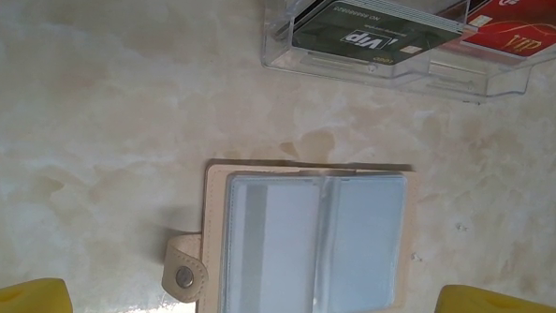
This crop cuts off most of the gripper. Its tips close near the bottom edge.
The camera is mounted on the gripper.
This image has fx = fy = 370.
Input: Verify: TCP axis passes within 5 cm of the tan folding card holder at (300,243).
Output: no
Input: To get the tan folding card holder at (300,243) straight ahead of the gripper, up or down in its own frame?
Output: down
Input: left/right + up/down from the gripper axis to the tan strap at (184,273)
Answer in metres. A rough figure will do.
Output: left by 0.03 m; down by 0.05 m
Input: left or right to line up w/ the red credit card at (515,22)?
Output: right
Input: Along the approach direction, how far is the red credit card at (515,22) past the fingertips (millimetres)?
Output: 163 mm
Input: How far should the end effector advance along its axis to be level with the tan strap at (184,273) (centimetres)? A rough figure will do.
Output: 7 cm
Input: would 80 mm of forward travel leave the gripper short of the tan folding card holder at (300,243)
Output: yes
